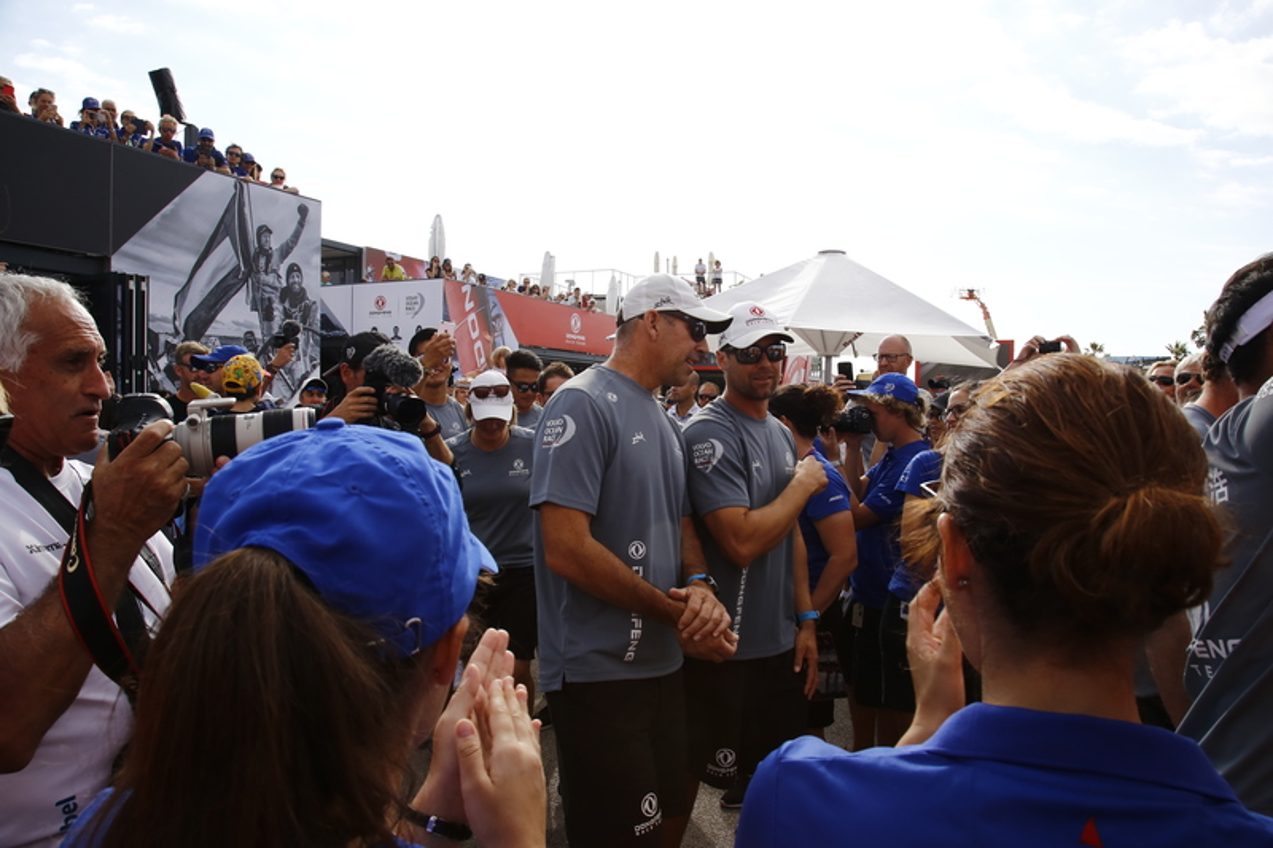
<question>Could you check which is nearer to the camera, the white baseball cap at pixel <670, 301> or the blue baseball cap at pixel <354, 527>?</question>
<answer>the blue baseball cap</answer>
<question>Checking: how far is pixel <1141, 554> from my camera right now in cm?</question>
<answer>81.6 centimeters</answer>
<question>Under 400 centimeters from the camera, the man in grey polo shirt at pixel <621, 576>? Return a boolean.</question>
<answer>true</answer>
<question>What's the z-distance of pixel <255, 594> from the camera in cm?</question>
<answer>76.9 centimeters</answer>
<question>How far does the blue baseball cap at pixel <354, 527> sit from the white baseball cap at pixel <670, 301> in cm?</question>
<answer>124.8 centimeters</answer>
